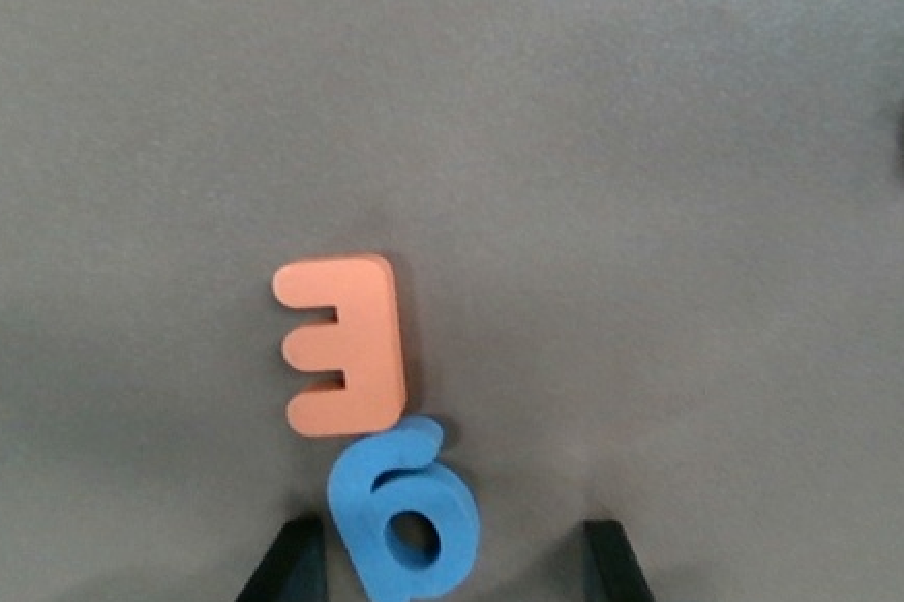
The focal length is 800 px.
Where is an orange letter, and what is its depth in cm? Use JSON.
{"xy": [358, 346], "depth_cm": 14.2}
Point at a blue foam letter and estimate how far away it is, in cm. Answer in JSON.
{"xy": [385, 478], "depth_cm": 14.8}
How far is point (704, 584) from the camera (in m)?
0.153
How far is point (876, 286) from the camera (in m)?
0.144
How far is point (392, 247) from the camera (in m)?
0.146
